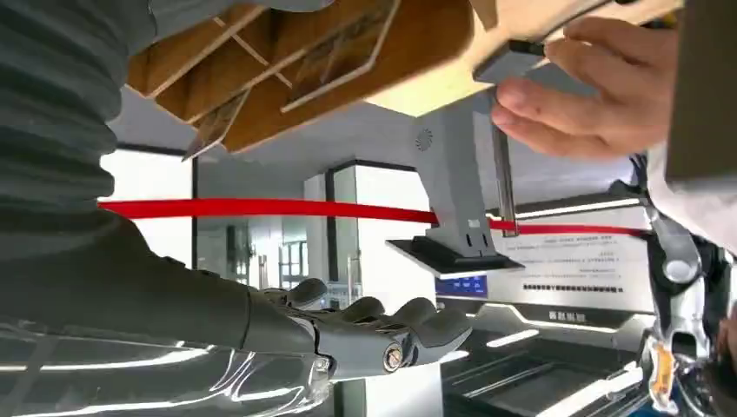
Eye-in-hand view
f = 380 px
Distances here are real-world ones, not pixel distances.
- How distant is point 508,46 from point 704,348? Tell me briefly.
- Somewhere around 1.64 meters.
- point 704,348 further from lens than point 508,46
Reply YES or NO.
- YES
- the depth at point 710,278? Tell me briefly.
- Point 710,278 sits about 1.54 meters away.
